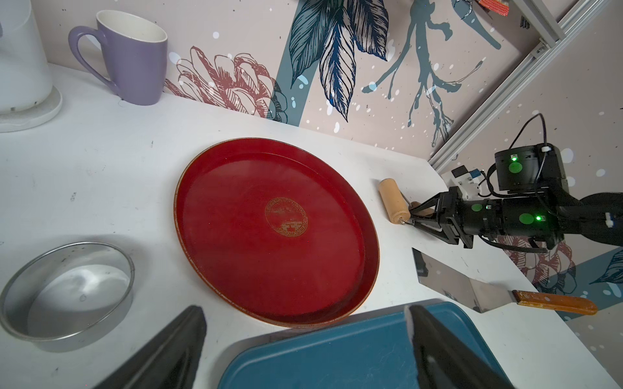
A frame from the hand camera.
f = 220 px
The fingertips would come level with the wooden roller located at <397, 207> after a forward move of 32 cm.
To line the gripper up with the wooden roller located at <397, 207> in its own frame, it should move 18 cm right and 14 cm down.
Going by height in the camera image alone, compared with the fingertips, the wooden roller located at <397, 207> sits higher.
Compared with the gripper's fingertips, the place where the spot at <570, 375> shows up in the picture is lower.
